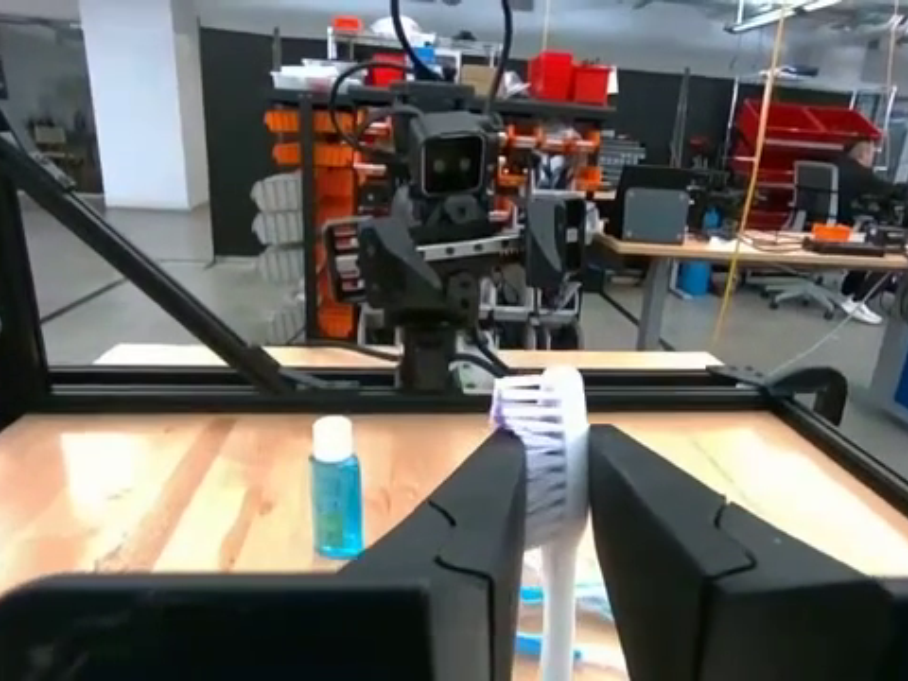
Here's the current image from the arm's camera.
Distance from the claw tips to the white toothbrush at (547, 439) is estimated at 1.3 centimetres.
